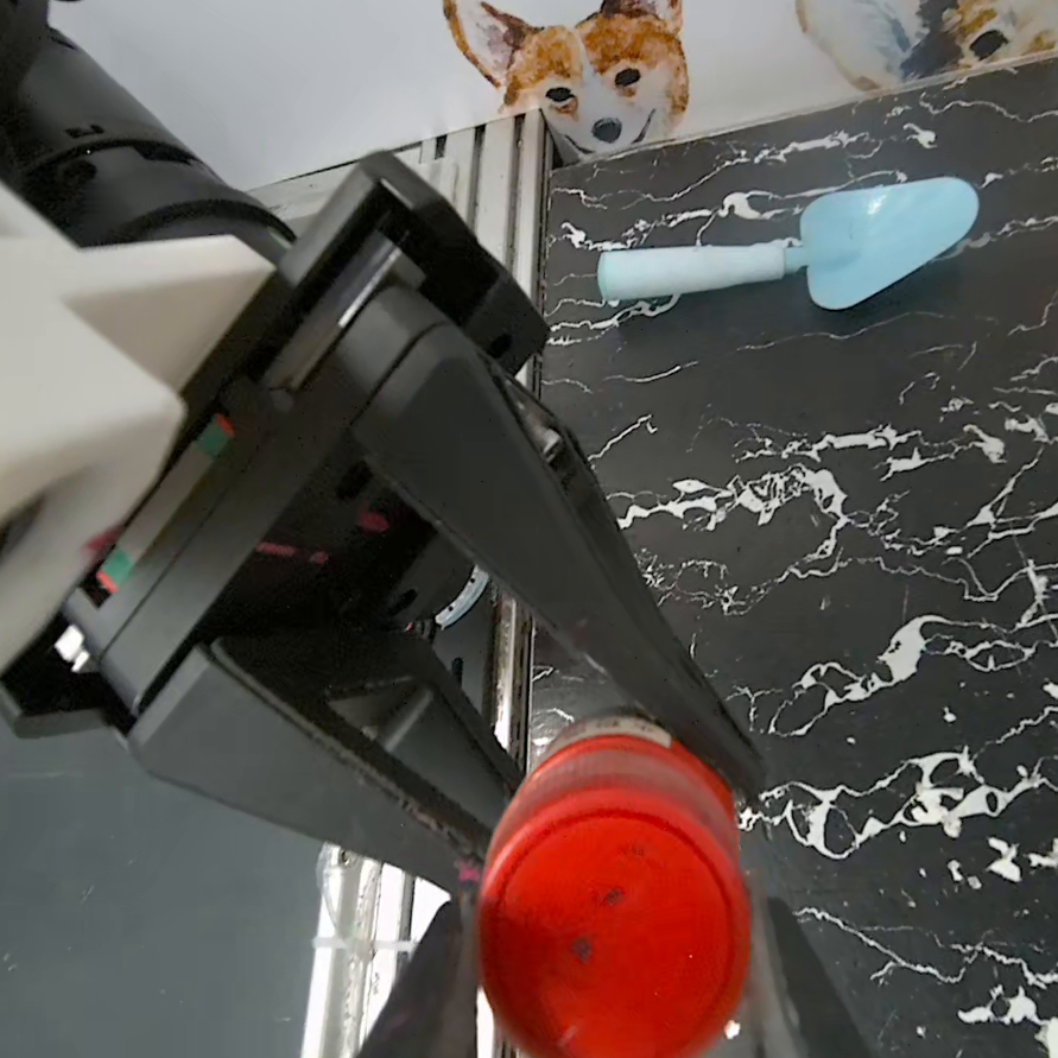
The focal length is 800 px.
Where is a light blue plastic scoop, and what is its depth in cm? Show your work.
Position in the image: (872, 228)
Endpoints: (663, 296), (976, 213)
Size in the image = sqrt((976 - 663)**2 + (296 - 213)**2) = 324 px
Real size ~ 16.2 cm
Depth = focal length * real size / size in the image = 800 * 16.2 / 324 = 40.0 cm
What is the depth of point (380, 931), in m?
0.358
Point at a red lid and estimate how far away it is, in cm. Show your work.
Position in the image: (610, 897)
Endpoints: (479, 917), (748, 905)
Size in the image = sqrt((748 - 479)**2 + (917 - 905)**2) = 269 px
Real size ~ 3.0 cm
Depth = focal length * real size / size in the image = 800 * 3.0 / 269 = 8.9 cm
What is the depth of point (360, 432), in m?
0.112
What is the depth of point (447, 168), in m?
0.544
